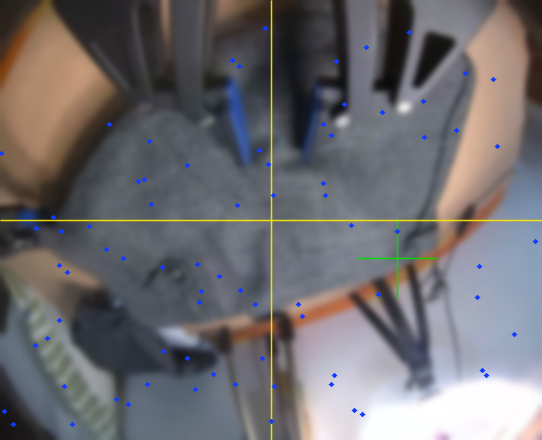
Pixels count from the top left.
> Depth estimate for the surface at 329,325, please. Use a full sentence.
From the viewpoint of this photo, the surface at 329,325 is 353 millimeters away.
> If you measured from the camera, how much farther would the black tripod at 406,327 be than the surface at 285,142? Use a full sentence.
Along the optical axis, the black tripod at 406,327 is offset behind the surface at 285,142 by 68 millimeters.
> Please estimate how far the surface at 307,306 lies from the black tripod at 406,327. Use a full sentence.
The distance of the surface at 307,306 from the black tripod at 406,327 is about 164 millimeters.
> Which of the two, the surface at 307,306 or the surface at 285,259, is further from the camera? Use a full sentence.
As for the surface at 307,306 and the surface at 285,259, the farther away is the surface at 307,306.
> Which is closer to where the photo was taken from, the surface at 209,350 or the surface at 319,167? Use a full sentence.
Of the surface at 209,350 and the surface at 319,167, the shallower in depth is the surface at 319,167.
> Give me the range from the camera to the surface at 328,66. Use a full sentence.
Measured from the camera, the surface at 328,66 is 91 millimeters away.
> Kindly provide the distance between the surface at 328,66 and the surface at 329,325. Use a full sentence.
The distance separating the surface at 328,66 and the surface at 329,325 is roughly 402 millimeters.
